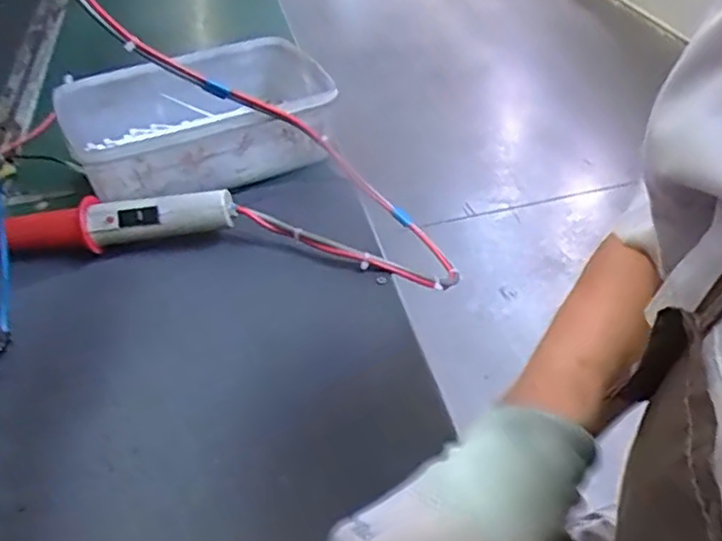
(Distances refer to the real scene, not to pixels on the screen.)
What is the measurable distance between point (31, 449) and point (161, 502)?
0.093 metres

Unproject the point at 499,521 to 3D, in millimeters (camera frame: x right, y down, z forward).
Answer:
(48, 87, 233)

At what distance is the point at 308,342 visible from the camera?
1.481 ft

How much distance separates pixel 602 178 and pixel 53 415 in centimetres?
190.1

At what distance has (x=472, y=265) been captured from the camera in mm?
1543

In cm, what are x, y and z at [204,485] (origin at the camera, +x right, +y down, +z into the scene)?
(-8.5, 11.7, 36.7)

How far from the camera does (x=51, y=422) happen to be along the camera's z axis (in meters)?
0.411

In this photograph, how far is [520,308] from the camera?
4.797ft

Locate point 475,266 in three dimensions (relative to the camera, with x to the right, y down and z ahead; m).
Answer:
(0.263, -0.009, 1.542)

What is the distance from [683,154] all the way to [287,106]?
37.6 centimetres

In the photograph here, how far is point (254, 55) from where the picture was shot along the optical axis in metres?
0.661

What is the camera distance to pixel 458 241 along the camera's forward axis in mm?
1607

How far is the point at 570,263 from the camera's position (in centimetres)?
158.1

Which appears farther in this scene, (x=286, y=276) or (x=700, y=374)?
(x=286, y=276)

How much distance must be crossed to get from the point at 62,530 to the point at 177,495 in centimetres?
5.9

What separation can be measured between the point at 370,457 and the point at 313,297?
0.521 ft

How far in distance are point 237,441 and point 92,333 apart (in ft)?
0.480

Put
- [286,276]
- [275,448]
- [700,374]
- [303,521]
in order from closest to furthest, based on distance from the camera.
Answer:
[700,374] < [303,521] < [275,448] < [286,276]

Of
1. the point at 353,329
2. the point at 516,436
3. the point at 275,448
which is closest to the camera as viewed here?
the point at 516,436

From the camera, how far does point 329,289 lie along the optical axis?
19.22 inches

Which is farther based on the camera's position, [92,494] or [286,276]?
[286,276]

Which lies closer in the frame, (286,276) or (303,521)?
(303,521)

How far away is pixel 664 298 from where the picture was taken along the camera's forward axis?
253mm
